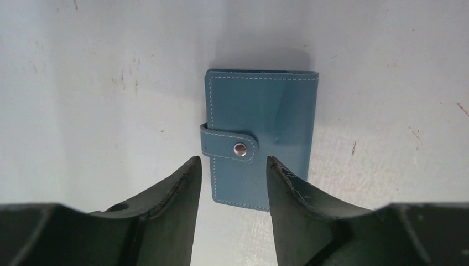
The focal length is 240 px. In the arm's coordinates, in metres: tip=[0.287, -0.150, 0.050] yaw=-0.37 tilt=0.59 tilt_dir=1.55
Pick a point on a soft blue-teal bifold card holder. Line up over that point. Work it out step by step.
Soft blue-teal bifold card holder: at (261, 101)
Spot straight below the gripper: (240, 148)
Error right in the picture ~ 0.014 m
Error up in the picture ~ 0.036 m
Picture right, in the arm's axes = (cos(yaw), sin(yaw)) = (cos(-0.37), sin(-0.37)) = (0.932, -0.362)
Picture up, in the arm's axes = (-sin(yaw), cos(yaw)) = (0.362, 0.932)
Move = error right * picture right + error up * picture up = 0.014 * (0.932, -0.362) + 0.036 * (0.362, 0.932) = (0.026, 0.028) m
New position = tip + move = (0.287, -0.150) + (0.026, 0.028) = (0.313, -0.122) m
Distance to move = sqrt(0.026**2 + 0.028**2) = 0.038 m
Lined up before moving (within 0.02 m)? 0.038 >= 0.02, so no
